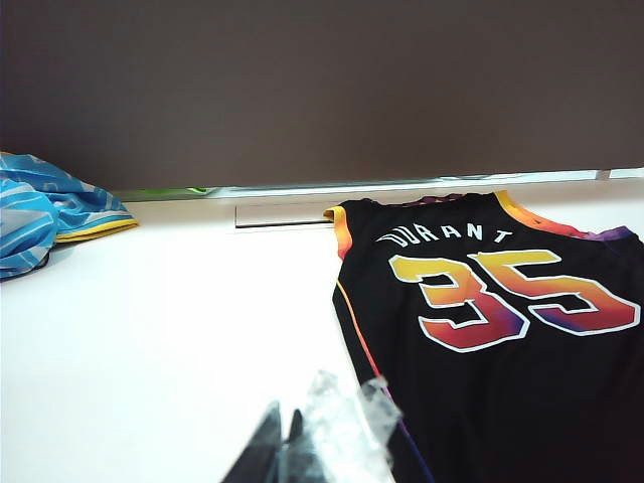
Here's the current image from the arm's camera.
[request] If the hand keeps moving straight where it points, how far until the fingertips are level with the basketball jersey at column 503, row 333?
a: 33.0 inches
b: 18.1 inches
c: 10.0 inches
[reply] c
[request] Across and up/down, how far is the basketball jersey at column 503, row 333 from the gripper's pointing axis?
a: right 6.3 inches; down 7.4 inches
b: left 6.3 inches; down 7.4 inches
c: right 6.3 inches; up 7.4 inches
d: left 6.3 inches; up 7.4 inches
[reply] a
